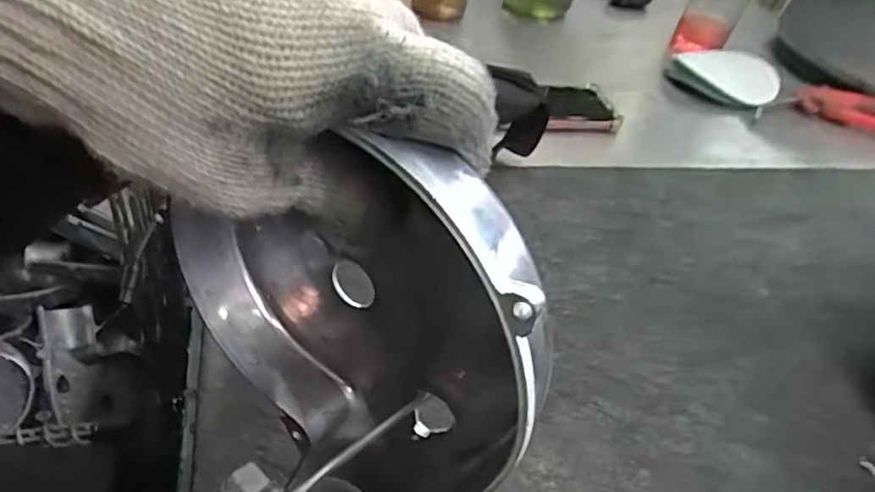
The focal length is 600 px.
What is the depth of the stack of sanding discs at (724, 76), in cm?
69.3
